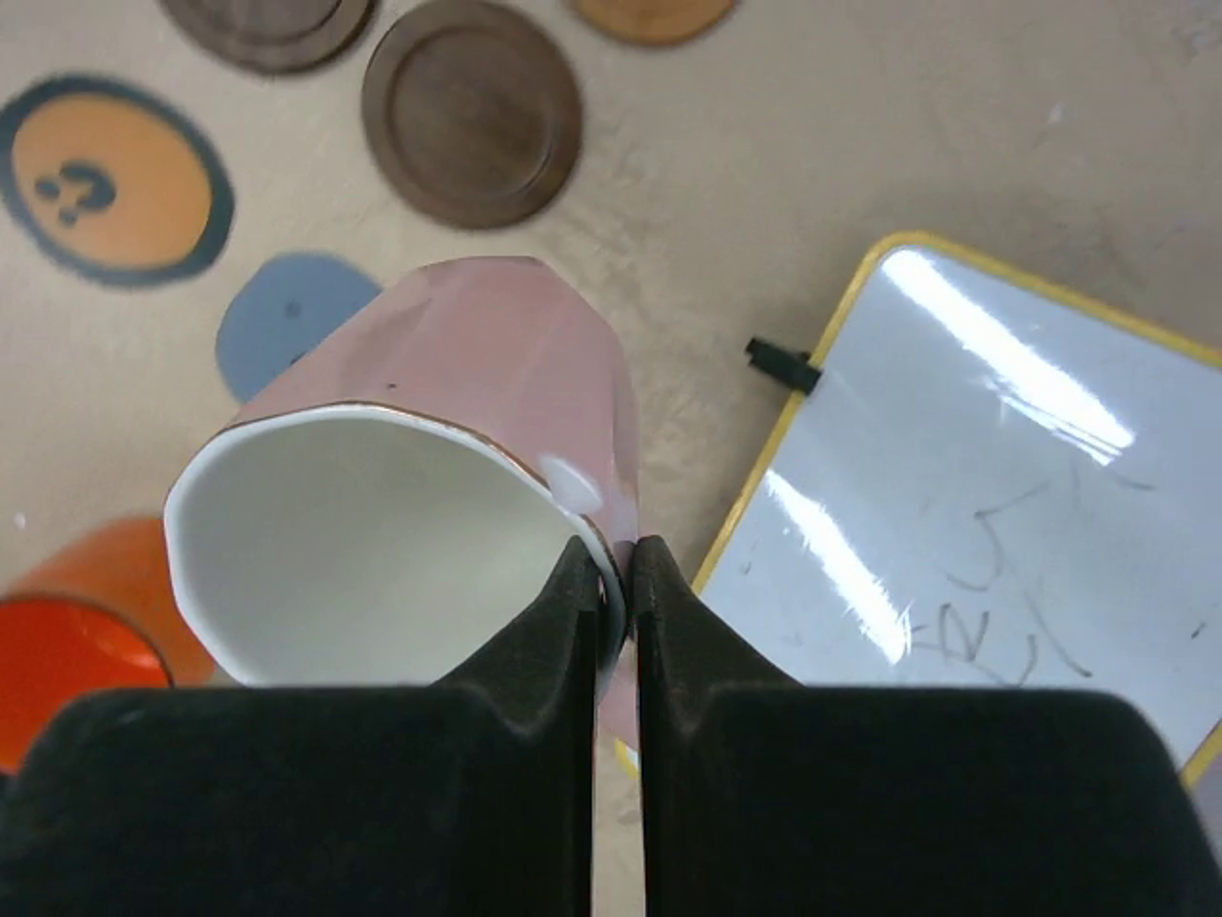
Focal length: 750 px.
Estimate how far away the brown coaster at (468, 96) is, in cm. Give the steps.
True size ≈ 9.0 cm
Opposite edges: (363, 114), (581, 114)
Size in the image = 581 − 363 = 218 px
Distance from the camera = focal length × true size / size in the image = 750 × 9.0 / 218 = 31.0 cm
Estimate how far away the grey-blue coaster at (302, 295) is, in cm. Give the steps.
True size ≈ 7.4 cm
Opposite edges: (218, 364), (343, 260)
Size in the image = √((343 − 218)² + (364 − 260)²) = 163 px
Distance from the camera = focal length × true size / size in the image = 750 × 7.4 / 163 = 34.0 cm
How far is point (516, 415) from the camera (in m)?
0.130
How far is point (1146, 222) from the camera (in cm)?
36.3
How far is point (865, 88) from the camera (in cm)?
33.0
